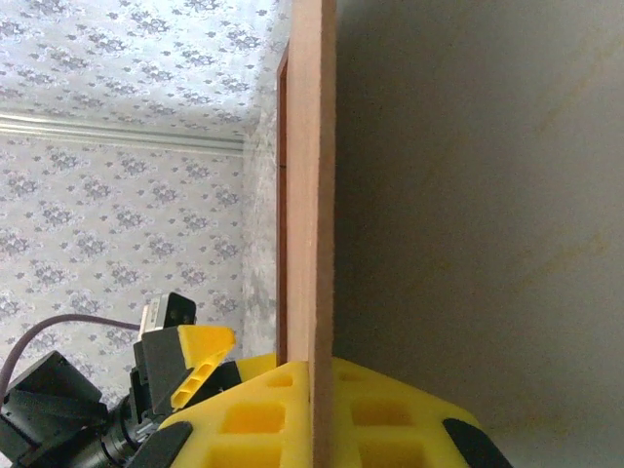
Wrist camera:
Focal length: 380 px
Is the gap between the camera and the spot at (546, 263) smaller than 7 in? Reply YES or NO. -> YES
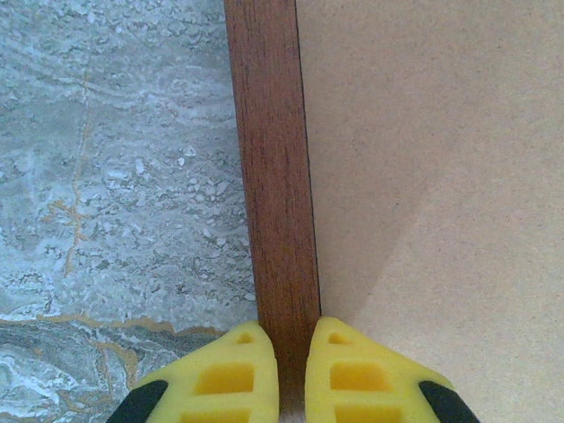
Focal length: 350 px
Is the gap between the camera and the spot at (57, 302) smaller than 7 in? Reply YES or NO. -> YES
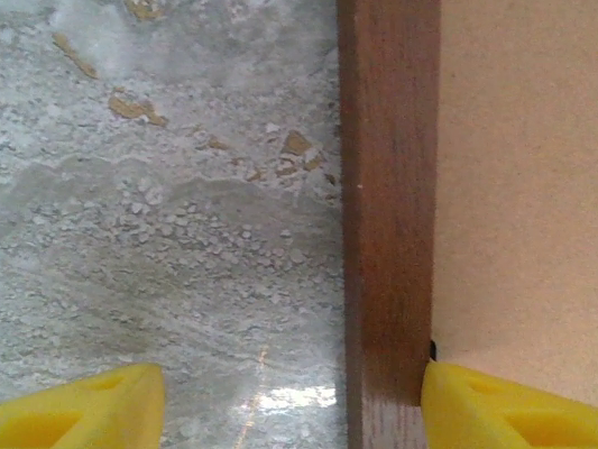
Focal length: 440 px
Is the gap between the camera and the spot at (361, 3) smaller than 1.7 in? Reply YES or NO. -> NO
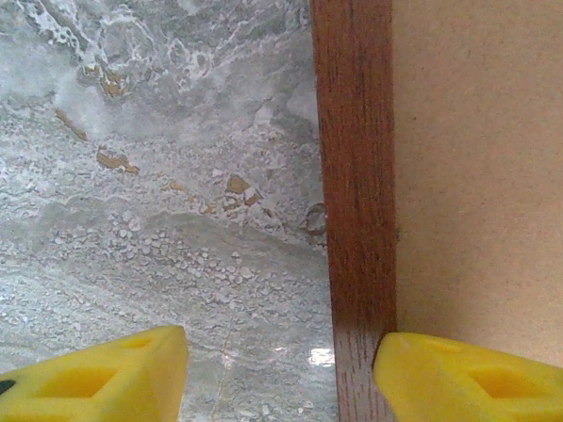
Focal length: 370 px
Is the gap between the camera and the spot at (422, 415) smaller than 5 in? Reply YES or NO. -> YES
